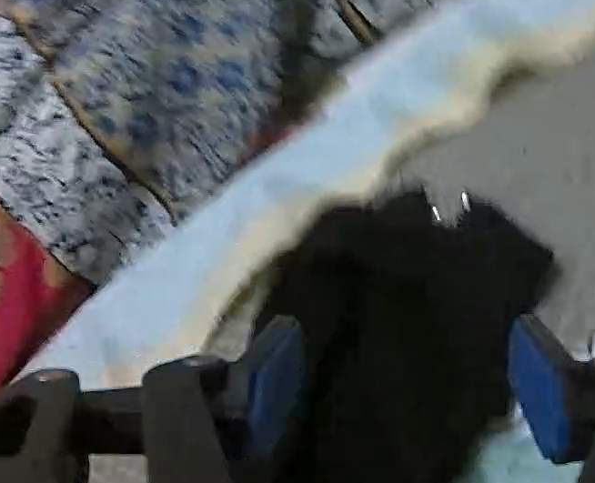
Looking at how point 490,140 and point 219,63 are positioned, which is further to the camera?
point 219,63

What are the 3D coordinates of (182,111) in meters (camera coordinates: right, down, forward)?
(-0.093, -0.101, 0.531)

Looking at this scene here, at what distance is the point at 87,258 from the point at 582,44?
0.398 meters

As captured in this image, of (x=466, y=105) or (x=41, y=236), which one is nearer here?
(x=466, y=105)

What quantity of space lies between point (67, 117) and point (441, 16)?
0.995ft

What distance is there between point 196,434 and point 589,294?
0.645ft

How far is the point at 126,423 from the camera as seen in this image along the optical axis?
0.304 feet

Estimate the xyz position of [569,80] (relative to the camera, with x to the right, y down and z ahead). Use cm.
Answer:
(13.7, -8.1, 31.9)

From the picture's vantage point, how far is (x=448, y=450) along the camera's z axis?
22.2cm

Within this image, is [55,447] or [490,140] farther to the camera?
[490,140]

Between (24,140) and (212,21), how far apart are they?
18.3 cm

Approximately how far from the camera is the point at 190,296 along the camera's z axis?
415 mm

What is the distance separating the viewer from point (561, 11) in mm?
357

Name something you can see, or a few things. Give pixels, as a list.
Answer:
- black pants [409,306]

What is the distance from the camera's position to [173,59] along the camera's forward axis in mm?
525

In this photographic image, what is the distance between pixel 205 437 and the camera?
0.078m

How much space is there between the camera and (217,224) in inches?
17.51

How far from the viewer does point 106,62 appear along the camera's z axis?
1.729ft
